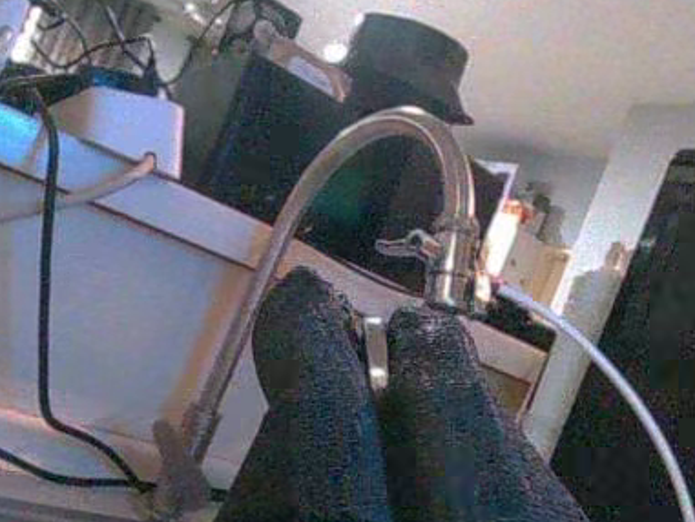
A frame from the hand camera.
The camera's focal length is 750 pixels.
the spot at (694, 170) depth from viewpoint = 26 inches
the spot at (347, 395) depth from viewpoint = 3 inches
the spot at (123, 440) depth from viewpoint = 22 inches
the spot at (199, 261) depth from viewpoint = 22 inches
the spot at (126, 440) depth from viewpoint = 22 inches
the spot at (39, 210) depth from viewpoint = 19 inches
